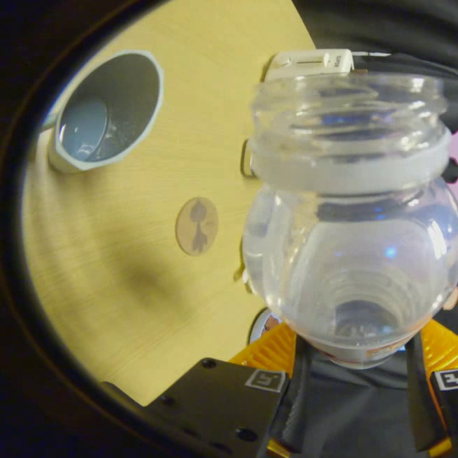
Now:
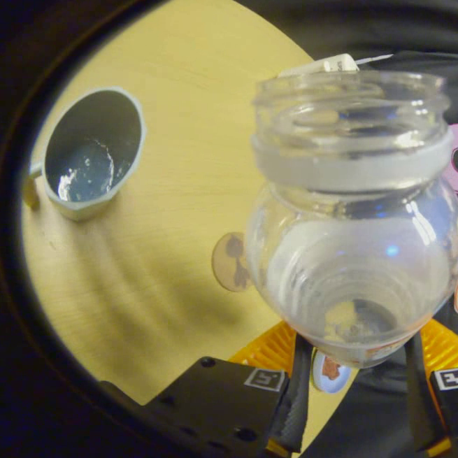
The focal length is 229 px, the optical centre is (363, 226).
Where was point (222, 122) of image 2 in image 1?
[215, 91]
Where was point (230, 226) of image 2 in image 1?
[197, 192]
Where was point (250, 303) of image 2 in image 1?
[203, 268]
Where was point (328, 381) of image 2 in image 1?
hidden
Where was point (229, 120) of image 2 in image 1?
[222, 91]
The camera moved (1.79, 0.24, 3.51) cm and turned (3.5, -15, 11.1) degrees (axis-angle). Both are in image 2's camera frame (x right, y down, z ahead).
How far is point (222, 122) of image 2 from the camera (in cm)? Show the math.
Same point in image 1: (215, 91)
Lens distortion: too large to triangulate
Estimated depth ≈ 25.0 cm
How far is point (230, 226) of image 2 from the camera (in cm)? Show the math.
Same point in image 1: (197, 192)
Lens distortion: too large to triangulate
Estimated depth ≈ 26.3 cm
